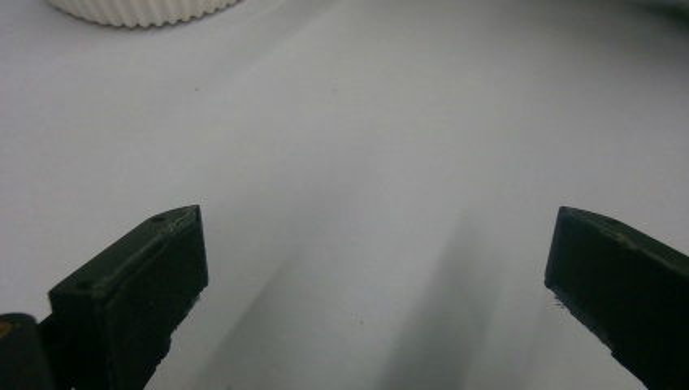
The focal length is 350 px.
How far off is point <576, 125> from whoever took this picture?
18.1 cm
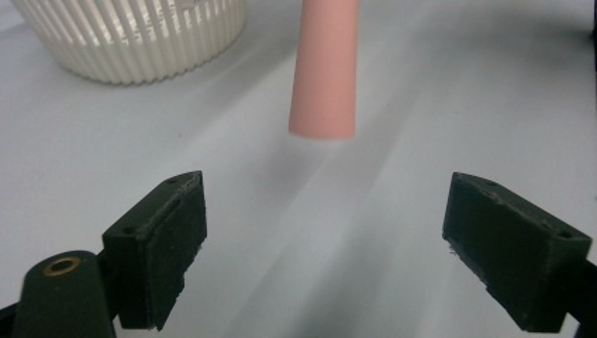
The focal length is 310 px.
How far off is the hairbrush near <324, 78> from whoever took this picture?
12.1 cm
